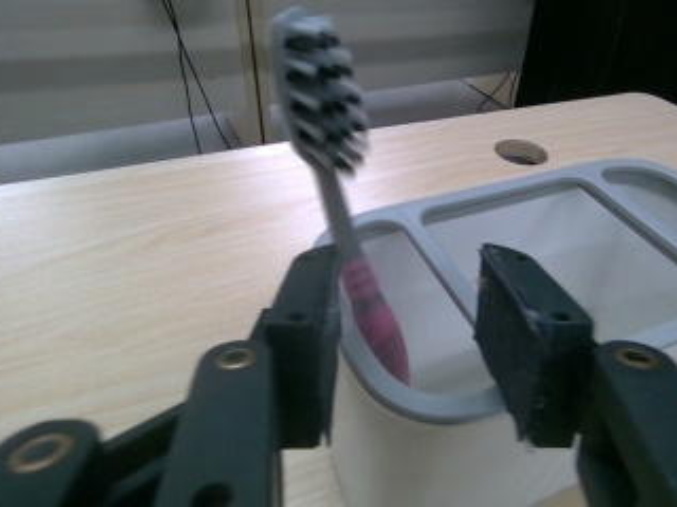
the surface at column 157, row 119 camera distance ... 1350 mm.
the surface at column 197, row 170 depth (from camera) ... 388 mm.
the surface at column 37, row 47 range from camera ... 1147 mm.
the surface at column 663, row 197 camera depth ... 172 mm.
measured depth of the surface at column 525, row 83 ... 1390 mm.
